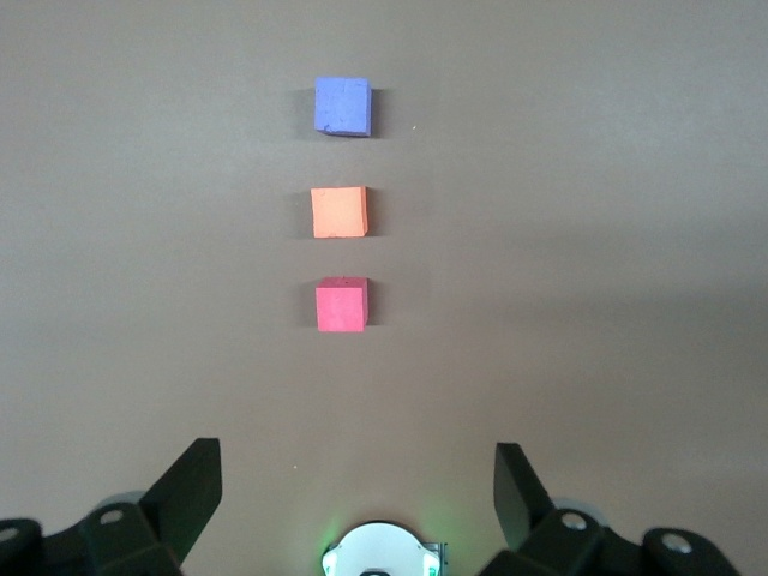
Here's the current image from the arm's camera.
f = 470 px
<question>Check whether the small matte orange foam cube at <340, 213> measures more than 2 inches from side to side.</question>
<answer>Yes.</answer>
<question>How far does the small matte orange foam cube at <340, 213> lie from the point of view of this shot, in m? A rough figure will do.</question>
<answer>0.57 metres.</answer>
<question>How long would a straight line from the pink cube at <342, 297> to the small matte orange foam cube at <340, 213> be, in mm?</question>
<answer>106 millimetres.</answer>
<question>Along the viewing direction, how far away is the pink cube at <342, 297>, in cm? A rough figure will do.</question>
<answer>59 centimetres.</answer>
